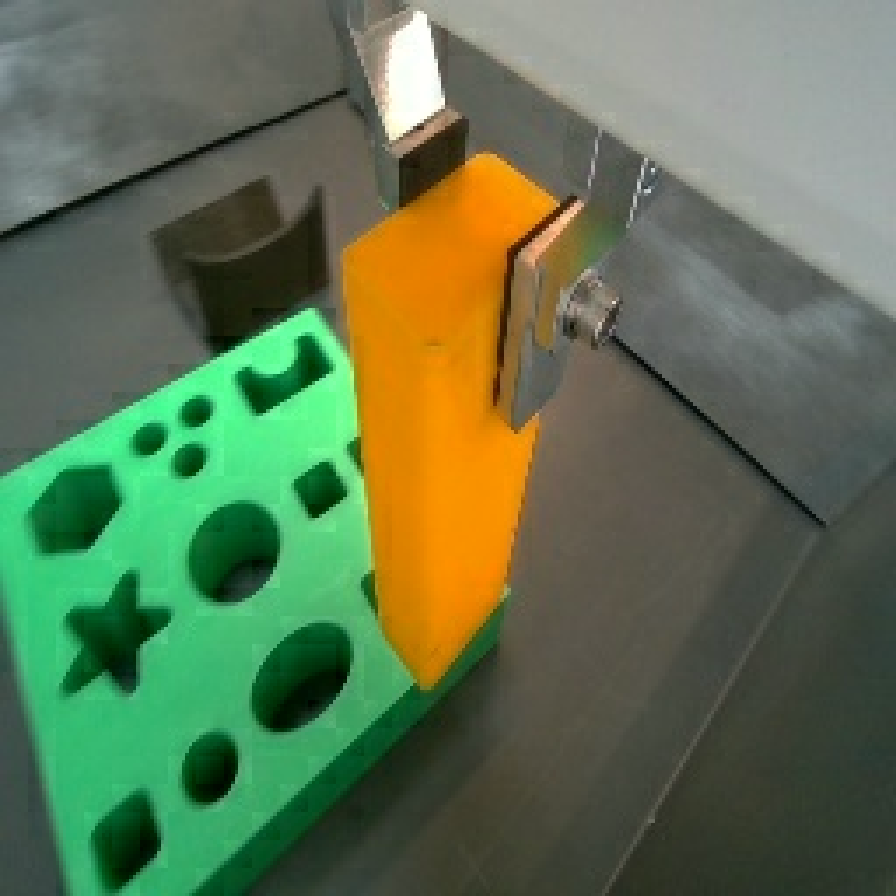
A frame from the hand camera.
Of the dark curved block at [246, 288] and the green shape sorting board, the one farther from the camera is the dark curved block.
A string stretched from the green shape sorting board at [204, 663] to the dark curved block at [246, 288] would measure 25 centimeters.
